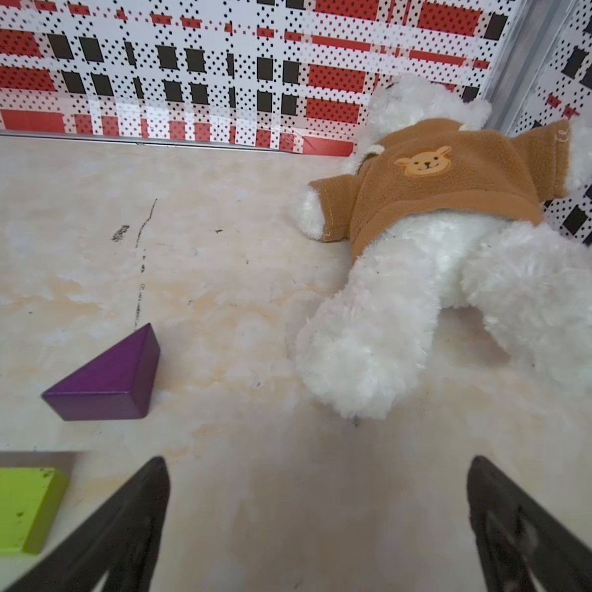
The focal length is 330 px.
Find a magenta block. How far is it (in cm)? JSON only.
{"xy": [107, 391], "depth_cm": 16.3}
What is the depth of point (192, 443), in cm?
17.8
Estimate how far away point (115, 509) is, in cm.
7.6
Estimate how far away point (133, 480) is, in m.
0.085
